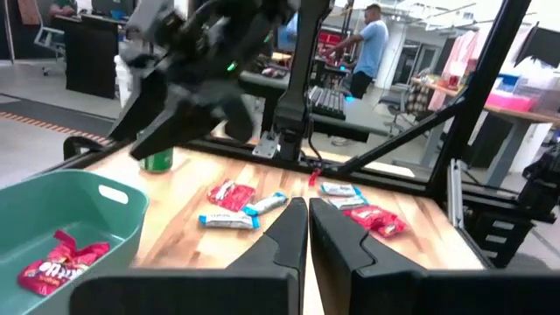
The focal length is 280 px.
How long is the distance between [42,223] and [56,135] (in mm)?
2859

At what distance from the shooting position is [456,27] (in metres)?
3.931

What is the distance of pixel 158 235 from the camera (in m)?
0.399

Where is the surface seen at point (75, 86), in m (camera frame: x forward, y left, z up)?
(3.743, 2.758, 0.986)

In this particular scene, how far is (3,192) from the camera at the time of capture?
308 millimetres

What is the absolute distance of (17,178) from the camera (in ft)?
6.213

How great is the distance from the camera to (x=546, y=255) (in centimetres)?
214.1

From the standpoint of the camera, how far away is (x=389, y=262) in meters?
0.060

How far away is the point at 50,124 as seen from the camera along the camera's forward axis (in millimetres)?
2744

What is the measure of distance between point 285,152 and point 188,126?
41.4 centimetres

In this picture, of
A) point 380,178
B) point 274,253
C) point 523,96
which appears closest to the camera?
point 274,253

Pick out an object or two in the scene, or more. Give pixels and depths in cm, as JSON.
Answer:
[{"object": "red packet", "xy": [61, 262], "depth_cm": 30.2}, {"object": "teal bin", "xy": [79, 201], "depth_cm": 37.2}]

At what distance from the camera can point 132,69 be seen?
0.304m

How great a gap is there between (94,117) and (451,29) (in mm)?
4735

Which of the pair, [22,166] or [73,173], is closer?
[73,173]

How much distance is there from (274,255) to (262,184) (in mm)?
533

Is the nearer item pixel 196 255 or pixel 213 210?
pixel 196 255

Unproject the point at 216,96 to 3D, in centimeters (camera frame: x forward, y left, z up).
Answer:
(23.7, 5.5, 5.3)
